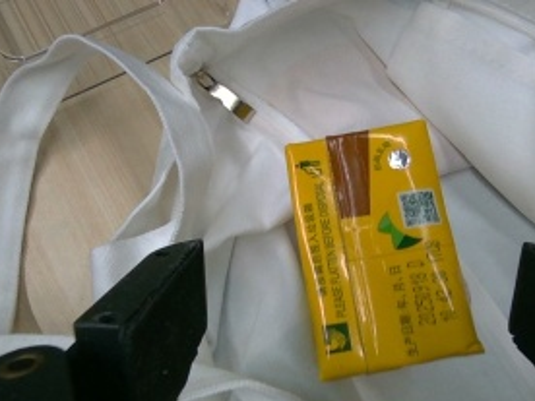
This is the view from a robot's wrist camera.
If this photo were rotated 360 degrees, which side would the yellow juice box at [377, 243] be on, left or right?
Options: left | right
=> right
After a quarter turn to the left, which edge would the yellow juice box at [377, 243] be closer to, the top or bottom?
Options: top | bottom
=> top
